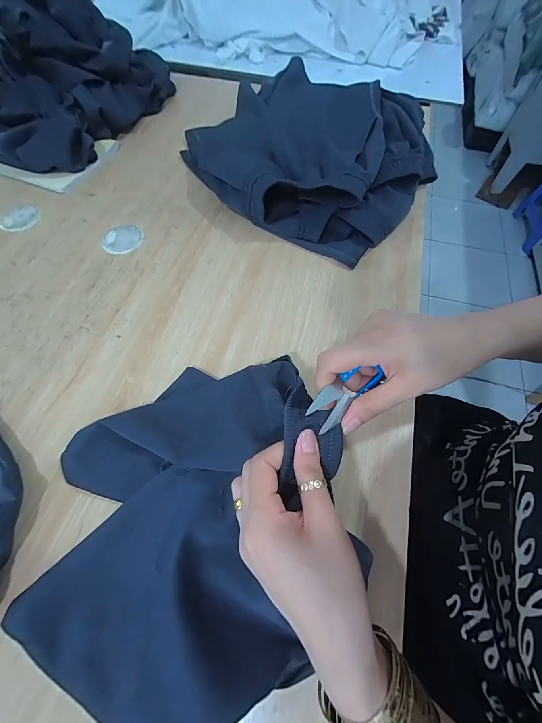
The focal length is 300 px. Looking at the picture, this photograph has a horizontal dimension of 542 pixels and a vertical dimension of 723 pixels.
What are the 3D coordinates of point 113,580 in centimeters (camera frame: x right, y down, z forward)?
(-14.2, 19.9, 29.5)

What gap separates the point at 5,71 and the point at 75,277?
406 millimetres

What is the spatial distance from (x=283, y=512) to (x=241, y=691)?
0.172 meters

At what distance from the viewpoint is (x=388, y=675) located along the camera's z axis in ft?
0.556

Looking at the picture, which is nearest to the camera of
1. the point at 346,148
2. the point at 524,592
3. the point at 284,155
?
the point at 524,592

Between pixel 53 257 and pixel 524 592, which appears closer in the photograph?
pixel 524 592

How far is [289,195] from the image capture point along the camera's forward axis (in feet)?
1.540

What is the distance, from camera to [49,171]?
56.2 cm

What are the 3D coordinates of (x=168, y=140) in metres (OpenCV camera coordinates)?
(-0.218, -0.478, 0.631)

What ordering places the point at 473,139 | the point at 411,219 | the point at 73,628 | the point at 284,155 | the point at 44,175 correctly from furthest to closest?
the point at 473,139, the point at 44,175, the point at 411,219, the point at 284,155, the point at 73,628

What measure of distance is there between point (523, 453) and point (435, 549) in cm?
18.2

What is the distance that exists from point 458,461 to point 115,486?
14.96 inches

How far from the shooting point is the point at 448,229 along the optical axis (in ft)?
5.154

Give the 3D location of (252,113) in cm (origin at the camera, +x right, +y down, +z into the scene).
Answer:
(-3.1, -44.8, 51.2)

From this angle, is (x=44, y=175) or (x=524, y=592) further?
(x=44, y=175)

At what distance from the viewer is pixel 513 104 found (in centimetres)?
154.7

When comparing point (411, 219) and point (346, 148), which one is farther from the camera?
point (411, 219)

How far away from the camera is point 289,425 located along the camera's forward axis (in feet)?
0.719

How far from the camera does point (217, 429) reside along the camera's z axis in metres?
0.308

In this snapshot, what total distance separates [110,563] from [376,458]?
0.948 ft

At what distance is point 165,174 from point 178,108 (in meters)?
0.269

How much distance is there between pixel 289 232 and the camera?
0.482 m

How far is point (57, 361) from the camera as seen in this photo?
1.372 ft
